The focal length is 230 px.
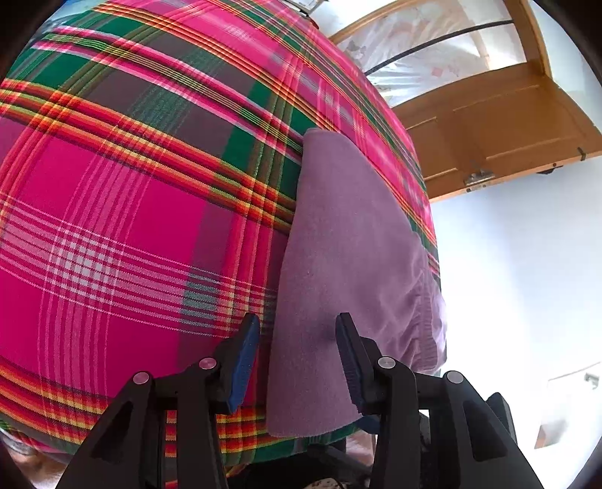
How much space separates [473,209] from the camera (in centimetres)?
105.2

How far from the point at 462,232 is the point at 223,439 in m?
1.406

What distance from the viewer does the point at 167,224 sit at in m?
0.102

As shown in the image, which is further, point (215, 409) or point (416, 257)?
point (416, 257)

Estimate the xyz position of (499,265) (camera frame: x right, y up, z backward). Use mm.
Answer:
(1048, -34, -882)

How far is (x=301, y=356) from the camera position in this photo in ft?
0.380

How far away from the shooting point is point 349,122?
0.283 m

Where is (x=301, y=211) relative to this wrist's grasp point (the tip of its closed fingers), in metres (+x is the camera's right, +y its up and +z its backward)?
(0.001, 0.065, -0.015)

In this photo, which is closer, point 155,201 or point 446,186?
point 155,201

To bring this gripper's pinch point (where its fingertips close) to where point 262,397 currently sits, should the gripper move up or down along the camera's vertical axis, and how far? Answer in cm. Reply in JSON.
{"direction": "down", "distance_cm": 4.7}

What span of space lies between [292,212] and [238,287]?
0.234ft

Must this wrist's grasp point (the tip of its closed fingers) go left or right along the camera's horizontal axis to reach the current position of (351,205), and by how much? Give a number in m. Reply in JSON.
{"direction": "right", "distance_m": 0.038}

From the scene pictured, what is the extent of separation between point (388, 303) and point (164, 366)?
157 millimetres

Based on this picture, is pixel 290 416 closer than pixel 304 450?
Yes

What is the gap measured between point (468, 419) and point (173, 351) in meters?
0.124

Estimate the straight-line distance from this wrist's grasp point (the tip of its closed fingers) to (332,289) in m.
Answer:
0.026

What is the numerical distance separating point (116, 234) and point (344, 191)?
0.145 m

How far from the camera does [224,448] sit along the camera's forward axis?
3.60 inches

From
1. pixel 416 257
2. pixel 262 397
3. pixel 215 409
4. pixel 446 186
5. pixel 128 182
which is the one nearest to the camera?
pixel 215 409

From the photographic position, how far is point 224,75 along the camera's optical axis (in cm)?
14.1

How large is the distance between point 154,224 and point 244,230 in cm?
5.4

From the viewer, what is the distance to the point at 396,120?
55.6cm

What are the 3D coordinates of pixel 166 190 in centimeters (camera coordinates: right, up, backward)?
(-7.0, 3.6, -10.4)

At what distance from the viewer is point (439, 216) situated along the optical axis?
121.7 cm

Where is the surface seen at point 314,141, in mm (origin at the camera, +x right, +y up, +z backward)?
(12, 93, -167)

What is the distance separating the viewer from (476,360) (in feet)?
2.800

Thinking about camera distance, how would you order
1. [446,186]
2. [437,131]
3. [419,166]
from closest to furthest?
1. [419,166]
2. [446,186]
3. [437,131]
